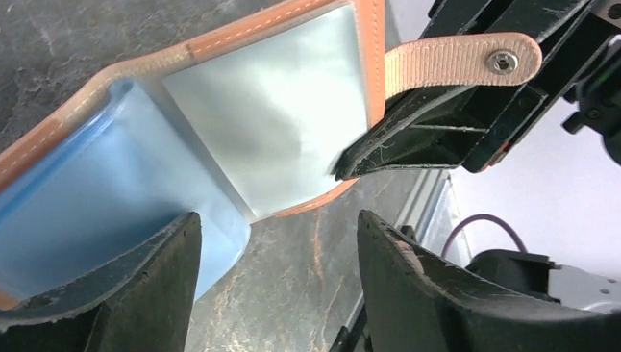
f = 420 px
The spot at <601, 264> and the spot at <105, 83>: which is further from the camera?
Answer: The spot at <601, 264>.
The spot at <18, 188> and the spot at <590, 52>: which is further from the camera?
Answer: The spot at <590, 52>.
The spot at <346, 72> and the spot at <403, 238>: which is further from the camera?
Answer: The spot at <346, 72>.
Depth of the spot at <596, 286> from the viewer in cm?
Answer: 34.4cm.
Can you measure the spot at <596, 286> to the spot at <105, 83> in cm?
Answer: 38.4cm.
